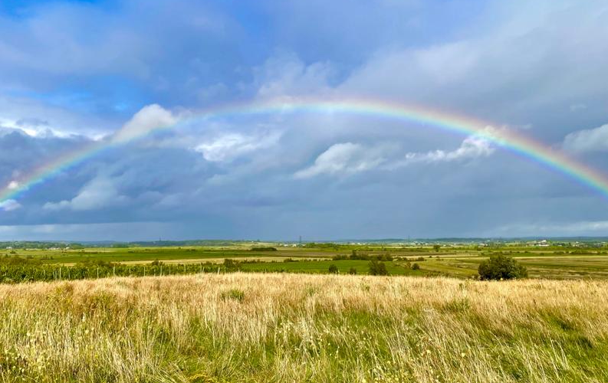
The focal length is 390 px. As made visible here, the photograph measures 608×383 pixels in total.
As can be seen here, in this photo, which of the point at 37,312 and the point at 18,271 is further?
the point at 18,271

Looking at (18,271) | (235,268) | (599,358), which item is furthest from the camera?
(235,268)

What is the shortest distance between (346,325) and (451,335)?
2367mm

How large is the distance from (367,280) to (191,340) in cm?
1665

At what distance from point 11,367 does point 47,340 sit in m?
0.79

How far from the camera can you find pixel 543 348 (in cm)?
748

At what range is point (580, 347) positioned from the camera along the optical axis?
313 inches

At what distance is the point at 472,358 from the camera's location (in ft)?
22.4

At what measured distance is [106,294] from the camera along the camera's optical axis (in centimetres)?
1328

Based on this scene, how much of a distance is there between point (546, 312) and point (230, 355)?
8.77 meters

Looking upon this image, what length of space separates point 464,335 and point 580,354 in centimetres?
207

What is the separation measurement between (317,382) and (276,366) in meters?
0.76

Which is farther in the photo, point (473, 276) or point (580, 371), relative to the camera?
point (473, 276)

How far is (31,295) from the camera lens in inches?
533

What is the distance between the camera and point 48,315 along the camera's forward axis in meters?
8.99

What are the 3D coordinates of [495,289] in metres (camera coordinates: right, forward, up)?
(8.20, 17.13, -4.23)

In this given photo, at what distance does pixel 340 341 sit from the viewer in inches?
306

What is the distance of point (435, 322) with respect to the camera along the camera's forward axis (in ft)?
30.6

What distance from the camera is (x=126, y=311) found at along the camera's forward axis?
33.3 ft

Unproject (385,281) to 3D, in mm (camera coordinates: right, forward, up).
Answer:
(4578, 22428, -5145)

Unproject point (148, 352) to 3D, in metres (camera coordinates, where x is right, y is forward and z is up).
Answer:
(-2.48, 6.21, -2.58)

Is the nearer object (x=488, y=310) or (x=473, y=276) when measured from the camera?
(x=488, y=310)

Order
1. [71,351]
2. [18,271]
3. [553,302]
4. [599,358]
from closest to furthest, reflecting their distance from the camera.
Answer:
[71,351] → [599,358] → [553,302] → [18,271]
